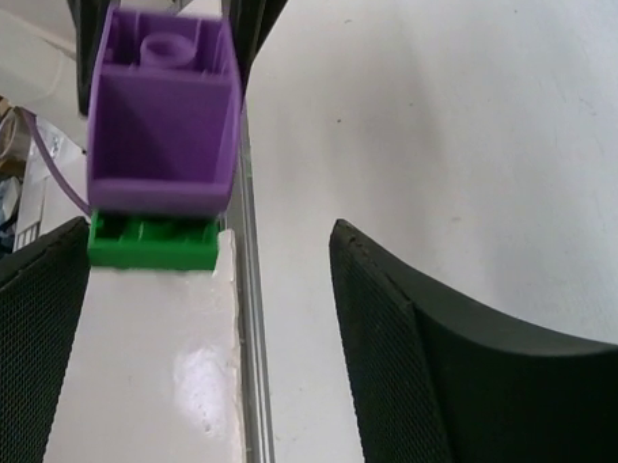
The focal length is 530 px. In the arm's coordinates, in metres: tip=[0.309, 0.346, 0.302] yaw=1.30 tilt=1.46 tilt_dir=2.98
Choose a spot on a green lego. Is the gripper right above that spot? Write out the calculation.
Green lego: at (125, 239)
Going straight down, the gripper lands at: (550, 361)
Offset right in the image ≈ 0.000 m
Offset up in the image ≈ -0.011 m (as if seen from straight overhead; perspective puts the point's pixel above the landing spot)
Image right, in the arm's axes = (cos(yaw), sin(yaw)) = (cos(1.30), sin(1.30)) = (0.267, 0.964)
Image up, in the arm's axes = (-sin(yaw), cos(yaw)) = (-0.964, 0.267)
Move = offset right × image right + offset up × image up = 0.000 × (0.267, 0.964) + (-0.011) × (-0.964, 0.267) = (0.011, -0.003) m
New position = tip + move = (0.309, 0.346) + (0.011, -0.003) = (0.320, 0.343) m
Length of the move = √(0.011² + (-0.003)²) = 0.011 m
Lined up (within 0.02 m)? 0.011 < 0.02, so yes
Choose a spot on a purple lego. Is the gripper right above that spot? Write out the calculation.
Purple lego: at (165, 124)
Going straight down, the gripper lands at: (550, 361)
Offset right in the image ≈ 0.023 m (as if seen from straight overhead; perspective puts the point's pixel left of the landing spot)
Offset up in the image ≈ 0.006 m
Image right, in the arm's axes = (cos(yaw), sin(yaw)) = (cos(1.30), sin(1.30)) = (0.267, 0.964)
Image up, in the arm's axes = (-sin(yaw), cos(yaw)) = (-0.964, 0.267)
Move = offset right × image right + offset up × image up = 0.023 × (0.267, 0.964) + 0.006 × (-0.964, 0.267) = (0.000, 0.024) m
New position = tip + move = (0.309, 0.346) + (0.000, 0.024) = (0.309, 0.370) m
Length of the move = √(0.000² + 0.024²) = 0.024 m
Lined up (within 0.02 m)? 0.024 ≥ 0.02, so no
